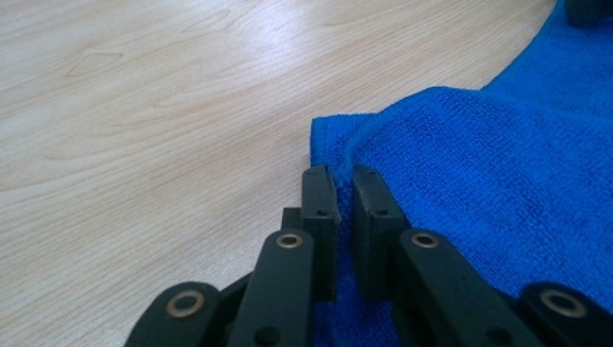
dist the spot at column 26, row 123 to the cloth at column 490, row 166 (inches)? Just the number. 8.8
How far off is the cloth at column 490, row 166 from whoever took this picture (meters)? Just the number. 0.138
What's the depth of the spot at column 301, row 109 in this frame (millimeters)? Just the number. 166
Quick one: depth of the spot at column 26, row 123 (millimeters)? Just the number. 156
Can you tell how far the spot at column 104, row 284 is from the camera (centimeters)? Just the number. 11.8
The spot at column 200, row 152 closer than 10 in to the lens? Yes.
